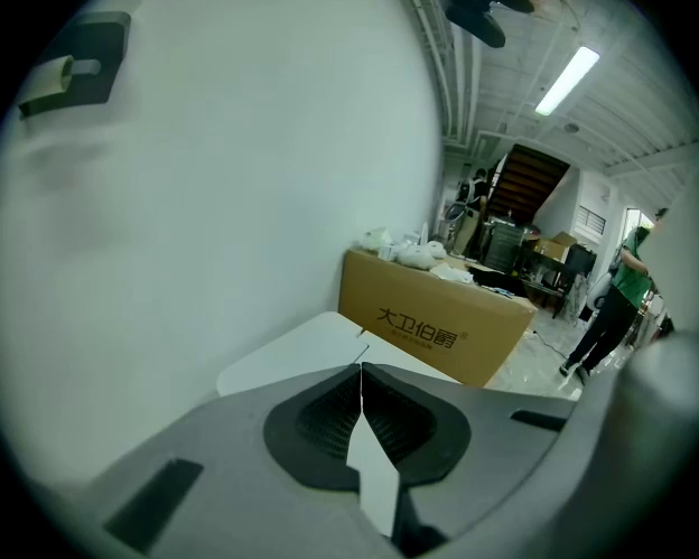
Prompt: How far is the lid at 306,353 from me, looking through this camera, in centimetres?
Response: 39.1 centimetres

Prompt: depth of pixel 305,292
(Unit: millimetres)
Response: 611 millimetres

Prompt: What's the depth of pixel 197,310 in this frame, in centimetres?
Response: 29.7 centimetres

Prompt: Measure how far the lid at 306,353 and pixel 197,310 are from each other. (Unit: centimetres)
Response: 26.9 centimetres

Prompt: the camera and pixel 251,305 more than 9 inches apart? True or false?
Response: True

